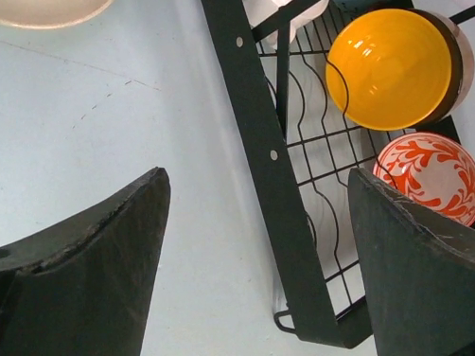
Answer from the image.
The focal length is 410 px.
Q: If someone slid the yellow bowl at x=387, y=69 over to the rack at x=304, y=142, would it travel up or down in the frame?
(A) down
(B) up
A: (A) down
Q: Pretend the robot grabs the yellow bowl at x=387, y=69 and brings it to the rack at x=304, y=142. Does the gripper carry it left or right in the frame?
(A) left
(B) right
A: (A) left
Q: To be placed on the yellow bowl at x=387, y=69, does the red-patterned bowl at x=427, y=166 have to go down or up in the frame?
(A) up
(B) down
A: (A) up
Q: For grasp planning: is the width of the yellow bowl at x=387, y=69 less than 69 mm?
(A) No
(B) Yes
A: (A) No
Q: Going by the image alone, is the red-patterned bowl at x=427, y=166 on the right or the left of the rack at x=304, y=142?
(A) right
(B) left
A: (A) right
